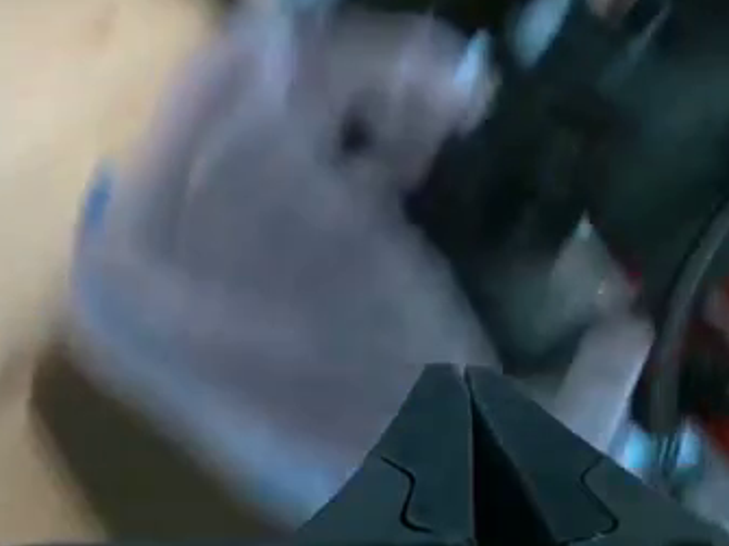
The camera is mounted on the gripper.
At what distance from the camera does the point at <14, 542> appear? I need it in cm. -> 32.8
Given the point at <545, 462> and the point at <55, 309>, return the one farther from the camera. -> point at <55, 309>
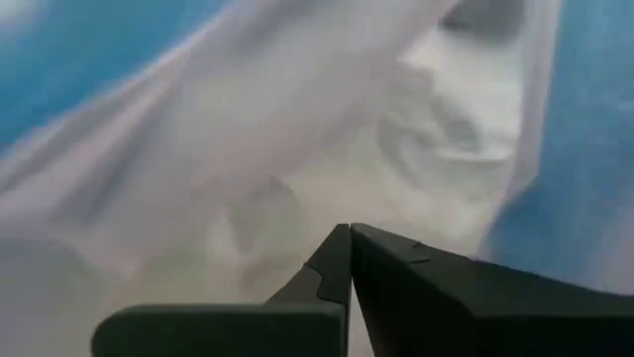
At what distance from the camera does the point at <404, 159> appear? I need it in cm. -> 18.2
